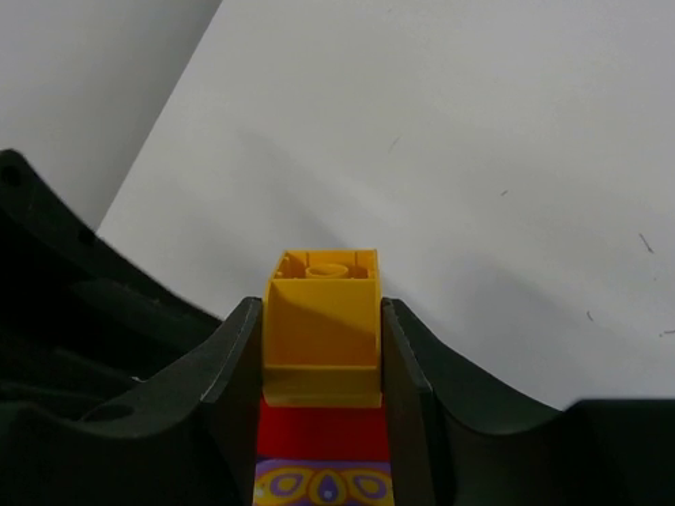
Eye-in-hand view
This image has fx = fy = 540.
- By what amount is point (67, 44) deeper than point (535, 306)? Round it.
- approximately 29 cm
- Point (384, 272) is how far from the camera? Round it.
- approximately 40 cm
- Is point (123, 377) or is point (607, 227) the farther one from the camera?
- point (607, 227)
- Point (279, 185) and point (641, 241): which one is nearer to the camera?
- point (641, 241)
- What's the distance between point (279, 185) and point (67, 44)? Round it.
- approximately 35 cm
